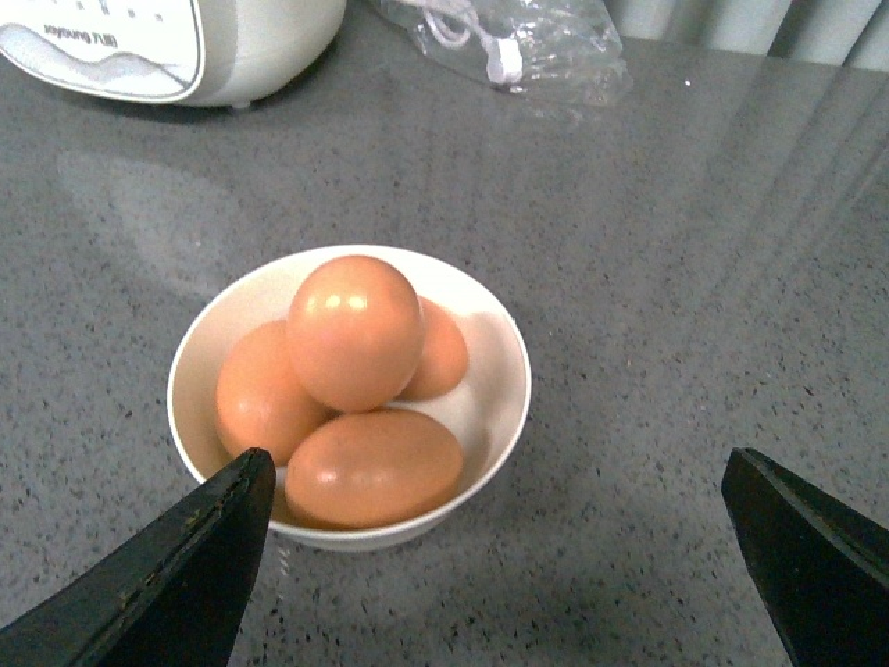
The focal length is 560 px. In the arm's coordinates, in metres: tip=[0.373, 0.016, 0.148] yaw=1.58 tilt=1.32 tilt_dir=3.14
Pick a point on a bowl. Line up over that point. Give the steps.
Bowl: at (486, 409)
Spot straight below the gripper: (455, 645)
Error right in the image ≈ 0.011 m
Error up in the image ≈ 0.073 m
Image right, in the arm's axes = (cos(yaw), sin(yaw)) = (cos(1.58), sin(1.58)) = (-0.009, 1.000)
Image up, in the arm's axes = (-sin(yaw), cos(yaw)) = (-1.000, -0.009)
Move = error right × image right + error up × image up = 0.011 × (-0.009, 1.000) + 0.073 × (-1.000, -0.009) = (-0.073, 0.010) m
Goal = tip + move = (0.373, 0.016) + (-0.073, 0.010) = (0.300, 0.026) m
Distance to move = √((-0.073)² + 0.010²) = 0.074 m
Lined up already (within 0.02 m)? 0.074 ≥ 0.02, so no
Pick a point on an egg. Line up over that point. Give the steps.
Egg: at (375, 468)
Spot straight below the gripper: (455, 645)
Error right in the image ≈ -0.026 m
Error up in the image ≈ 0.033 m
Image right, in the arm's axes = (cos(yaw), sin(yaw)) = (cos(1.58), sin(1.58)) = (-0.009, 1.000)
Image up, in the arm's axes = (-sin(yaw), cos(yaw)) = (-1.000, -0.009)
Move = error right × image right + error up × image up = -0.026 × (-0.009, 1.000) + 0.033 × (-1.000, -0.009) = (-0.033, -0.026) m
Goal = tip + move = (0.373, 0.016) + (-0.033, -0.026) = (0.340, -0.010) m
Distance to move = √((-0.033)² + (-0.026)²) = 0.042 m
Lined up already (within 0.02 m)? 0.042 ≥ 0.02, so no
